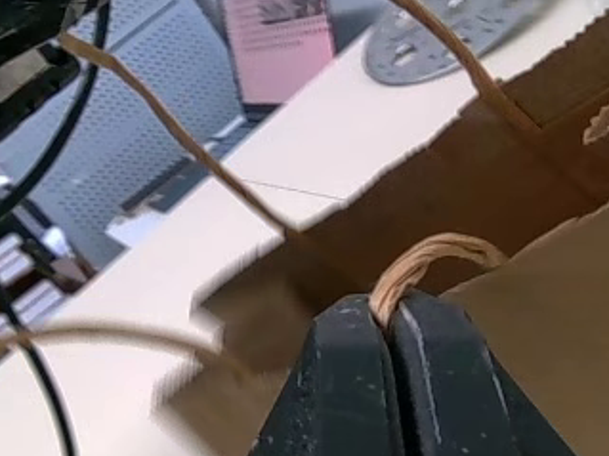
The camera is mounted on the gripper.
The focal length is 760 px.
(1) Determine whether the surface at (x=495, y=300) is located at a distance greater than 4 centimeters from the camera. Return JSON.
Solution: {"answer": true}
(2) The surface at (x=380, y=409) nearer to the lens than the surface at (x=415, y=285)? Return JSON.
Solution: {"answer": true}
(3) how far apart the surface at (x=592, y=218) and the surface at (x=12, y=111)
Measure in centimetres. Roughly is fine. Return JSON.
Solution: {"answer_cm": 15}
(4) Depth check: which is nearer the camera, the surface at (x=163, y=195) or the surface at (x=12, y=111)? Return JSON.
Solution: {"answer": "surface at (x=12, y=111)"}
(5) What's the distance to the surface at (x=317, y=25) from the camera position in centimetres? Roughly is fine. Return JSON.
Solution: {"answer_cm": 98}
